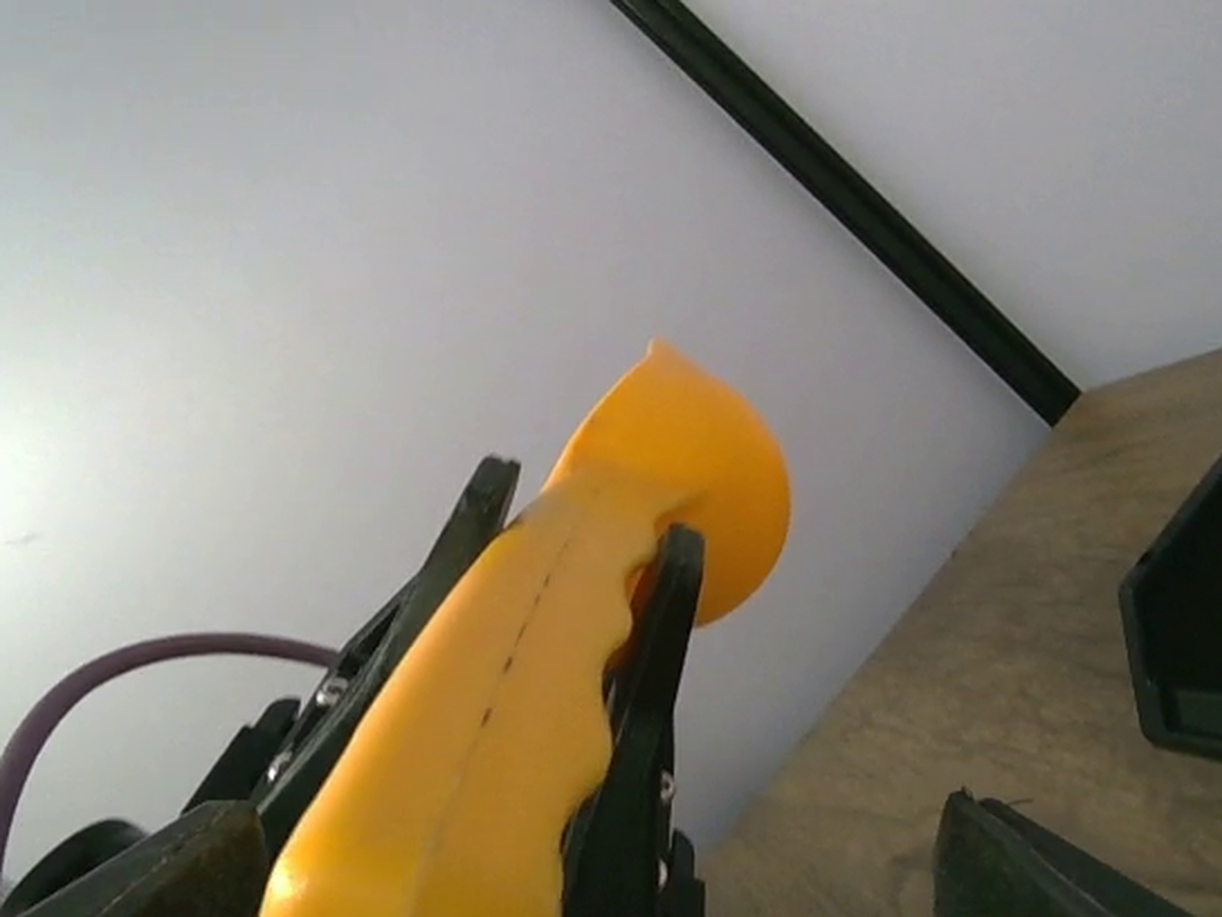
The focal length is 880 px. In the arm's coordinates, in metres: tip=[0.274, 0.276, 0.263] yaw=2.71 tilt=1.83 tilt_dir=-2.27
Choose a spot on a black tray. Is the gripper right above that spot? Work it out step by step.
Black tray: pixel (1214, 596)
Going straight down, the gripper lands: below the image
Gap right in the image ≈ 0.173 m
Gap up in the image ≈ 0.269 m
Image right, in the arm's axes = (cos(yaw), sin(yaw)) = (cos(2.71), sin(2.71)) = (-0.908, 0.418)
Image up, in the arm's axes = (-sin(yaw), cos(yaw)) = (-0.418, -0.908)
Move = gap right * image right + gap up * image up = 0.173 * (-0.908, 0.418) + 0.269 * (-0.418, -0.908) = (-0.270, -0.172) m
Target = tip + move = (0.274, 0.276) + (-0.270, -0.172) = (0.004, 0.104) m
Distance to move = sqrt((-0.270)^2 + (-0.172)^2) = 0.320 m
Lined up (within 0.02 m)? 0.320 >= 0.02, so no
